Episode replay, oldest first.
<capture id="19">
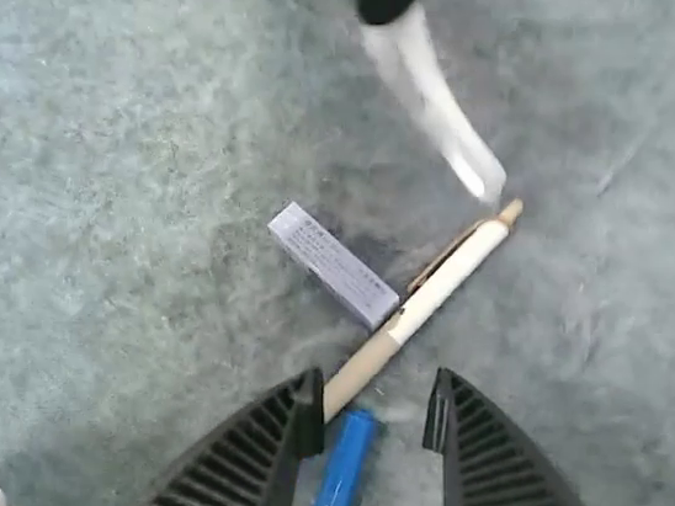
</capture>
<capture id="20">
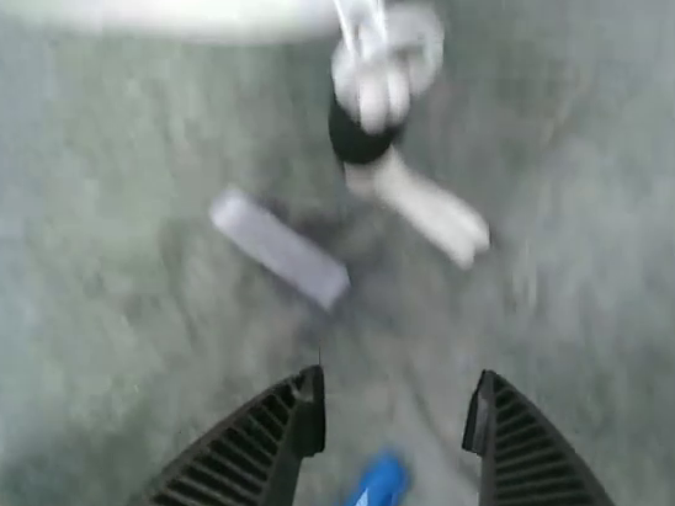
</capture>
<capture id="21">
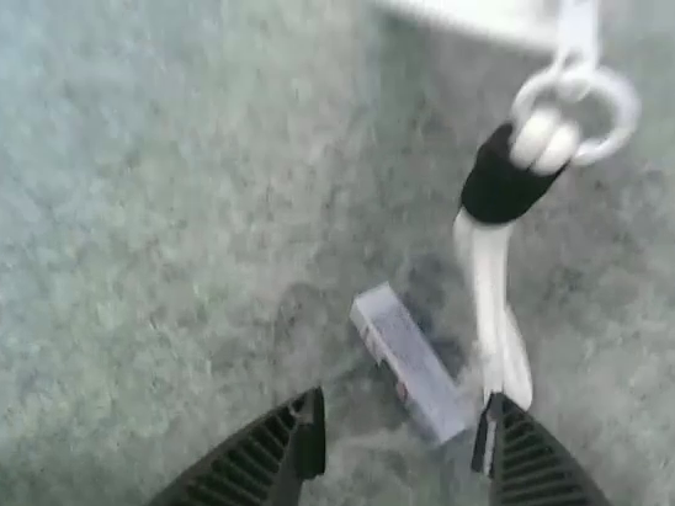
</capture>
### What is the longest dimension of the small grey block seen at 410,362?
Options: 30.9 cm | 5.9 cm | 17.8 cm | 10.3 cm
5.9 cm

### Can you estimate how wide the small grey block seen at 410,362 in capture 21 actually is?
1.6 cm.

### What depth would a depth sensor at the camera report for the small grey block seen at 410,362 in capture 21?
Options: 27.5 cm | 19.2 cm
19.2 cm

